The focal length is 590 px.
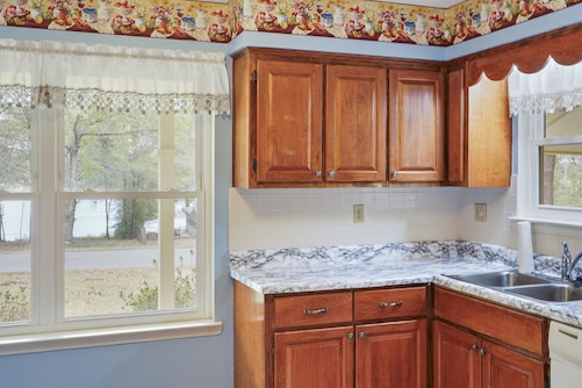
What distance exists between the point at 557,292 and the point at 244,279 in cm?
158

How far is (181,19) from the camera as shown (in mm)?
3289

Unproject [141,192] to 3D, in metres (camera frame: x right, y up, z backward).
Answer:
(-0.84, 0.01, -3.31)

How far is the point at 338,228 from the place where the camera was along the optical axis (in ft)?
11.8

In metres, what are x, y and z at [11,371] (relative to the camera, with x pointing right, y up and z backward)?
(-1.43, -0.90, -3.04)

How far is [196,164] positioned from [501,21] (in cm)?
184

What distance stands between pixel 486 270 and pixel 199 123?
183 centimetres

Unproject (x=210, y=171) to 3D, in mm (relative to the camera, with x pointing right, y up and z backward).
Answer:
(-462, 131, -3411)

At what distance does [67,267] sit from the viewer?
10.5ft

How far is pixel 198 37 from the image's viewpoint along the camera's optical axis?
10.9 ft

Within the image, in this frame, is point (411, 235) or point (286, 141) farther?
point (411, 235)

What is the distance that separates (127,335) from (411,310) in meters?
1.53

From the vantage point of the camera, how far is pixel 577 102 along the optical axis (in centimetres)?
295

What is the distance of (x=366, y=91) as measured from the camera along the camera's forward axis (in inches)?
131

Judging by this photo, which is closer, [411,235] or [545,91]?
[545,91]

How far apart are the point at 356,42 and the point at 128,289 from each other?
6.18 feet

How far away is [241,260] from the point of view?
340cm

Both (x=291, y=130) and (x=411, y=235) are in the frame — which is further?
(x=411, y=235)

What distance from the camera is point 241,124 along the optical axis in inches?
128

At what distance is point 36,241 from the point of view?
314cm

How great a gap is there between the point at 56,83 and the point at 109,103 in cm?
28
